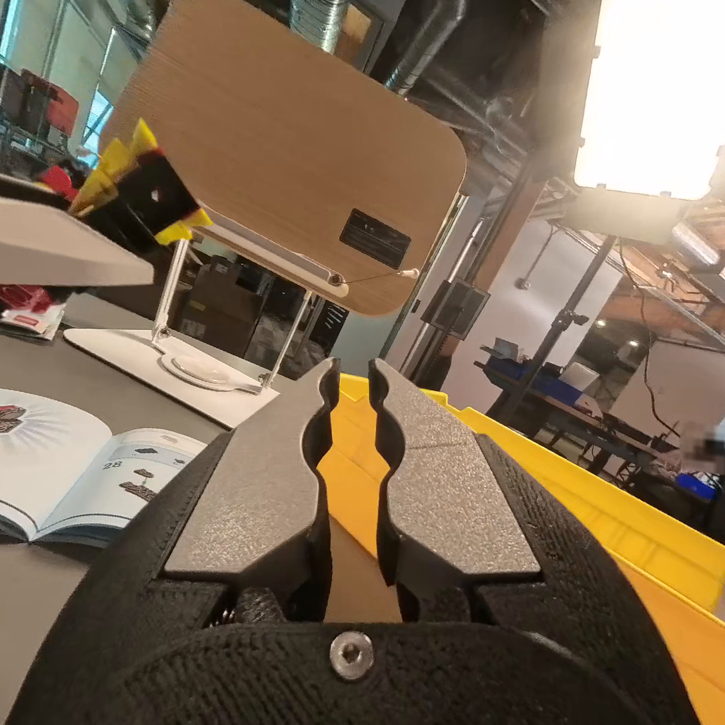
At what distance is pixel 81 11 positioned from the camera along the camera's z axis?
4.828 m

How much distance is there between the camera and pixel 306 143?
1.359ft

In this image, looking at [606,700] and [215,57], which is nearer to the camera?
[606,700]

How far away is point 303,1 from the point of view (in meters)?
3.361

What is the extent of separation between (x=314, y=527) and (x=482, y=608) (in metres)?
0.032

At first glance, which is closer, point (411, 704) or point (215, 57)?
point (411, 704)

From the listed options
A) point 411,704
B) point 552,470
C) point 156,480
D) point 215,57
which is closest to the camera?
point 411,704

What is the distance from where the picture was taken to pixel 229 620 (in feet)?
0.188

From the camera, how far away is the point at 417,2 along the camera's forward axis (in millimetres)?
2696

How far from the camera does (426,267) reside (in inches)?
169.48

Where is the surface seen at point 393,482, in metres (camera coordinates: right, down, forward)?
(0.007, 0.026, 0.080)

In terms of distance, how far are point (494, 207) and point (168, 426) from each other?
478.0 cm

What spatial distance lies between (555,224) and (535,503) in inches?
228.54

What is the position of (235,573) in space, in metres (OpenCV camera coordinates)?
(-0.022, 0.036, 0.060)

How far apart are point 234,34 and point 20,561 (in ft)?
1.616

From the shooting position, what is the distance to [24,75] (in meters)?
3.738

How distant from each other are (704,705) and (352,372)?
4.618 meters

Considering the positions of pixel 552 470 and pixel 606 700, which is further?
pixel 552 470

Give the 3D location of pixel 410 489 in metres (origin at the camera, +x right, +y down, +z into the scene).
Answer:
(0.010, 0.027, 0.078)

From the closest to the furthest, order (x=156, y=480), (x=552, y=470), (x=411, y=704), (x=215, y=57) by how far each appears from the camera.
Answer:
(x=411, y=704) < (x=156, y=480) < (x=552, y=470) < (x=215, y=57)

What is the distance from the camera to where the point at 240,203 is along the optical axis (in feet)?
1.296

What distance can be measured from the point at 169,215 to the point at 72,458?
0.164 metres

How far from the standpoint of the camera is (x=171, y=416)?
0.313m
